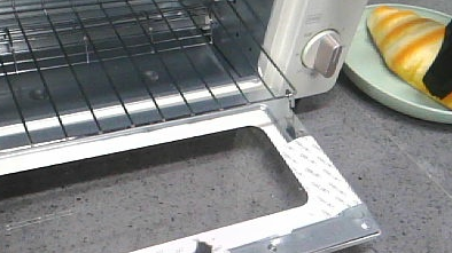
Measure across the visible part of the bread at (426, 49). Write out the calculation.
Physical size ≈ 6.4 cm
Edge pixels: (406, 80), (443, 25)
Apparent size = √((443 - 406)² + (80 - 25)²) = 66 px
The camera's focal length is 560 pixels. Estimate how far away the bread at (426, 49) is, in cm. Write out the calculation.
Distance = focal length · physical size / apparent size = 560 · 6.4 / 66 = 54.3 cm
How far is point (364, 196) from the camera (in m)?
0.468
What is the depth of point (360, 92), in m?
0.569
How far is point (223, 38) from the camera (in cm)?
53.2
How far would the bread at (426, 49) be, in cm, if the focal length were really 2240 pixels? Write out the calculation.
Distance = focal length · physical size / apparent size = 2240 · 6.4 / 66 = 217.2 cm
